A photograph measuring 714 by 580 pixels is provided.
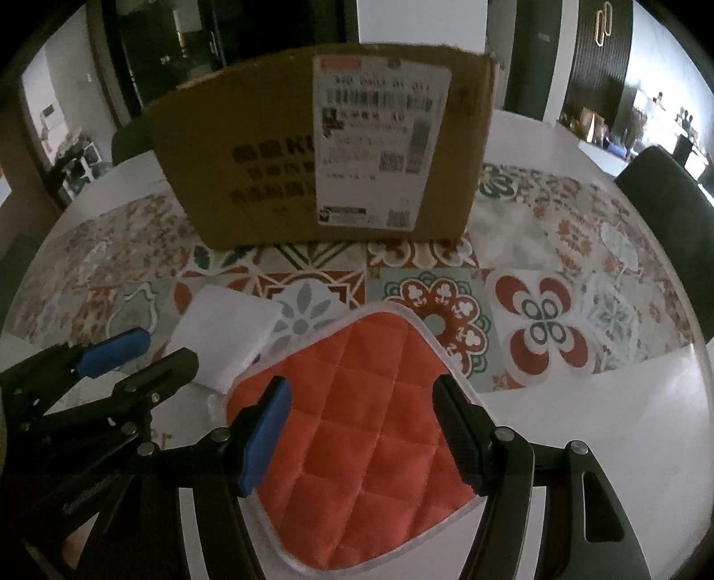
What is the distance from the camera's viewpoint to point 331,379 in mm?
163

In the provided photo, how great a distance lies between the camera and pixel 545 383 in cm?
15.3

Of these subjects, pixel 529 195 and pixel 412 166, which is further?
pixel 529 195

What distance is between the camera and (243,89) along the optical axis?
0.359 feet

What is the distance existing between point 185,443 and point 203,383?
4.6 cm

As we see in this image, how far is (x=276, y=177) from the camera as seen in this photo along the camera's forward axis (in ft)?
0.55

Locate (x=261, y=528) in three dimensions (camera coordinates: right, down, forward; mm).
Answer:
(-59, 130, 115)

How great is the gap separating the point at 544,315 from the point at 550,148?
0.40 m

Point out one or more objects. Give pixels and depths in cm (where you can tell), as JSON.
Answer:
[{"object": "chair", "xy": [665, 196]}, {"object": "orange quilted pot holder", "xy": [357, 428], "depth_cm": 14.5}, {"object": "counter", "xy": [602, 423]}]

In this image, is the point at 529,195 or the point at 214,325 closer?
the point at 214,325

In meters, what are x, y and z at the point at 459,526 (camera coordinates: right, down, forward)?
(0.055, 0.123, 0.111)

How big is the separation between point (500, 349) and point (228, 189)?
224mm

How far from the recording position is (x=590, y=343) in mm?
164

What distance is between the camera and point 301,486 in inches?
4.96

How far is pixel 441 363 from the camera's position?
0.17 metres

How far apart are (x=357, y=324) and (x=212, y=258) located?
15.7cm

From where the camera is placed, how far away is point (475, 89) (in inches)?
4.26

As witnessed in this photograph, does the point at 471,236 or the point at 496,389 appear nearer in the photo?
the point at 496,389
